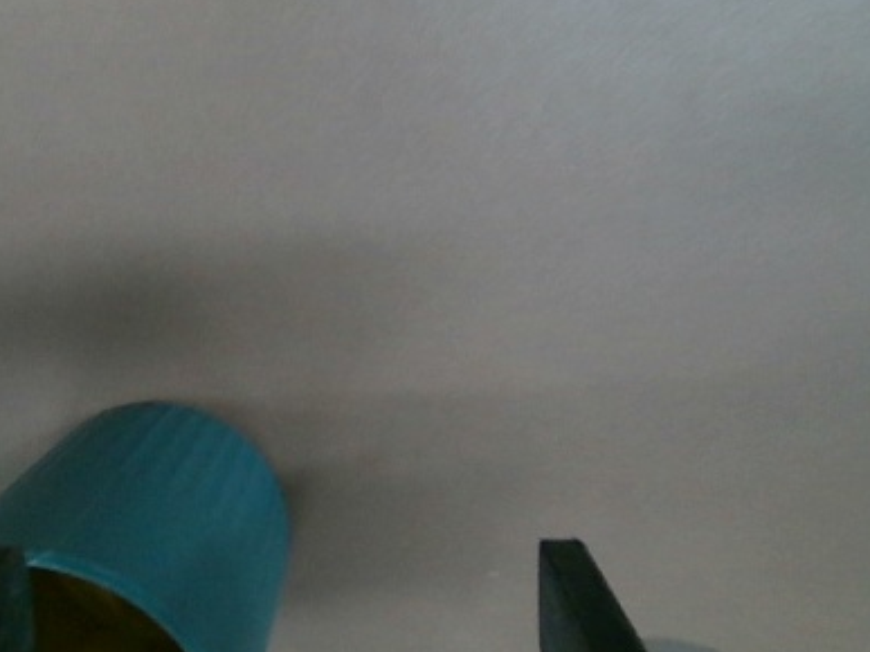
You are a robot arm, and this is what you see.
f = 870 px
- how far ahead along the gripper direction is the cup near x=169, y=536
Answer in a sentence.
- The forward distance from the fingertips along the gripper's axis to the cup near x=169, y=536 is 1.6 centimetres.
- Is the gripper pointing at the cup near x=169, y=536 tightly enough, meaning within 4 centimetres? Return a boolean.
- true
